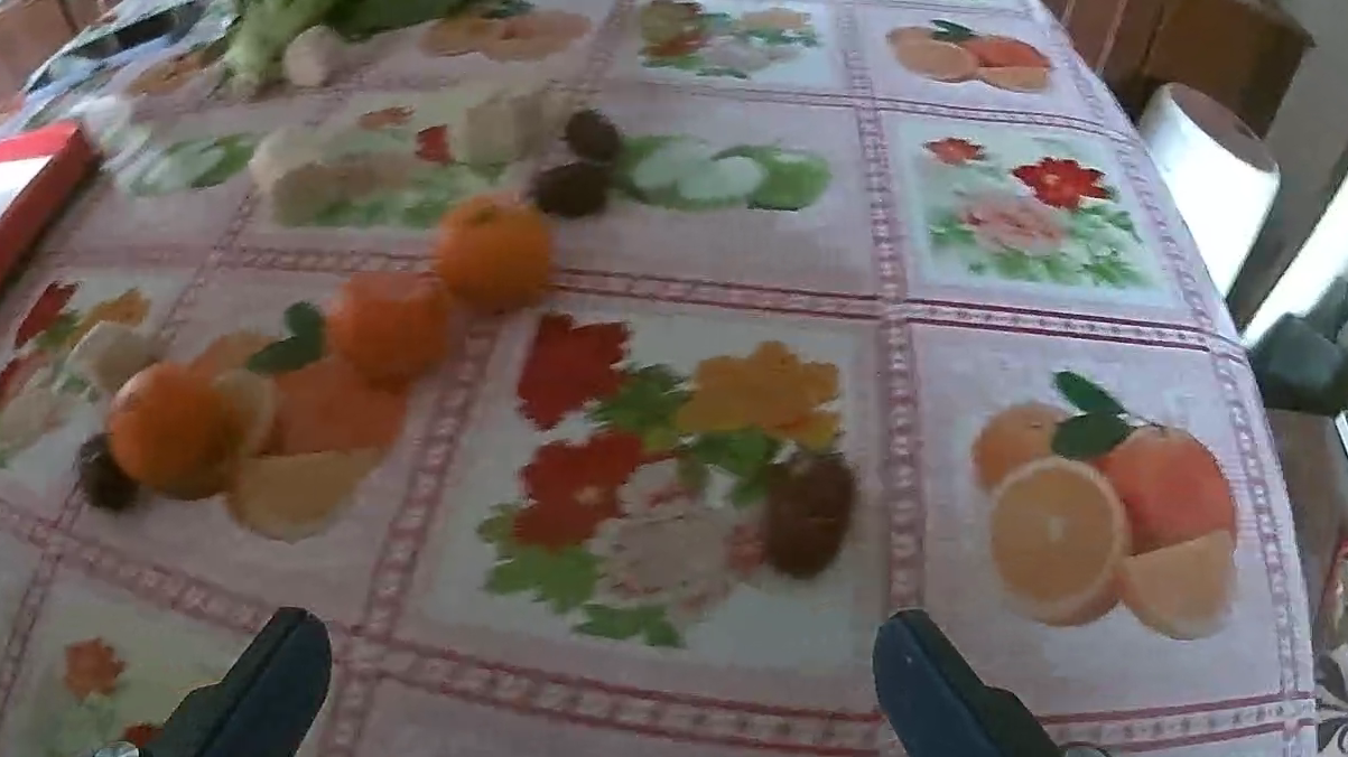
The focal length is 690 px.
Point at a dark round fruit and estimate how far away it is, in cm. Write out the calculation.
Pixel: (574, 190)
Edges: (531, 189), (609, 189)
Apparent size = 609 - 531 = 78 px
Real size: about 2.6 cm
Distance from the camera = focal length * real size / apparent size = 690 * 2.6 / 78 = 23.0 cm
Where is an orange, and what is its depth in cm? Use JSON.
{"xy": [1059, 530], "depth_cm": 14.5}
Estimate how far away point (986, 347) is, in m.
0.18
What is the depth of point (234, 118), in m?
0.30
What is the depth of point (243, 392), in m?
0.20
